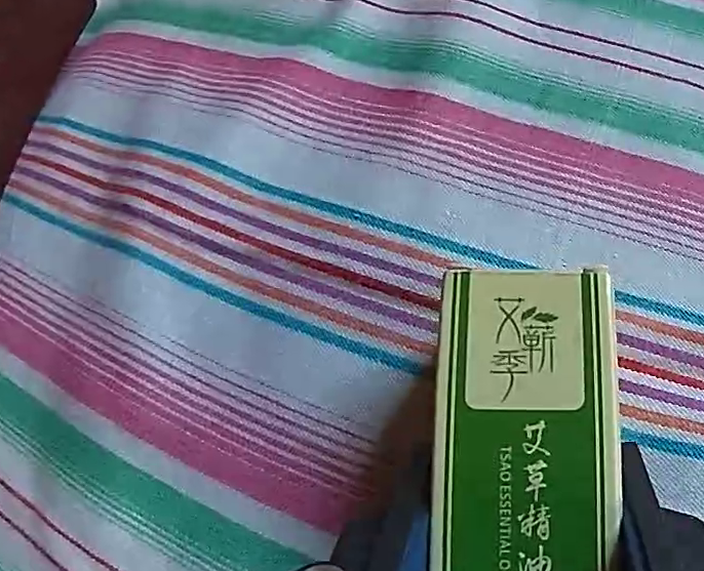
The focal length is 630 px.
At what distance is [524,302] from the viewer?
10.7 cm

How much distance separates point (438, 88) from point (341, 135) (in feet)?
0.097

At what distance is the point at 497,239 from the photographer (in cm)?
14.5

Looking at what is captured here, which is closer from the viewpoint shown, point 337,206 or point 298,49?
point 337,206

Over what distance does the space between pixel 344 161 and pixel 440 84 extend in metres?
0.035

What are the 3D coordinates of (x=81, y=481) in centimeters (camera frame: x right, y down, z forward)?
(-7.1, 4.7, 14.4)

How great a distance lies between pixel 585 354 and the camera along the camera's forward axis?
100 mm

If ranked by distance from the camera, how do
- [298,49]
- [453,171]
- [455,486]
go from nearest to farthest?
[455,486], [453,171], [298,49]

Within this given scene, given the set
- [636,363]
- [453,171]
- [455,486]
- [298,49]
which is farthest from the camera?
[298,49]

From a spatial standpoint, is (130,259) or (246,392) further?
(130,259)

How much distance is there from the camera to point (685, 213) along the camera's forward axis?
0.446 ft

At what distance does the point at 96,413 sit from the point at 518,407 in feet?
0.352

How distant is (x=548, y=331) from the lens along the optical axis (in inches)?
4.10

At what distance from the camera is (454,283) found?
11.2 cm

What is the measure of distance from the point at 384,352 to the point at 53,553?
101 millimetres

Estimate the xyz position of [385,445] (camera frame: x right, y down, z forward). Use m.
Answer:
(0.006, 0.034, 0.131)

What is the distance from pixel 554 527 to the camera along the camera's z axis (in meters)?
0.089

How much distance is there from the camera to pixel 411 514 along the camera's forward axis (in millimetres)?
94

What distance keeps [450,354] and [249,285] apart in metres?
0.065

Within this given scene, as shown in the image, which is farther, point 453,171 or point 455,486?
point 453,171

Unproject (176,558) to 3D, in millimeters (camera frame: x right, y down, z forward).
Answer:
(-43, 60, 132)

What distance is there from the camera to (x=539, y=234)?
14.3 centimetres

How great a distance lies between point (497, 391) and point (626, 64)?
111mm
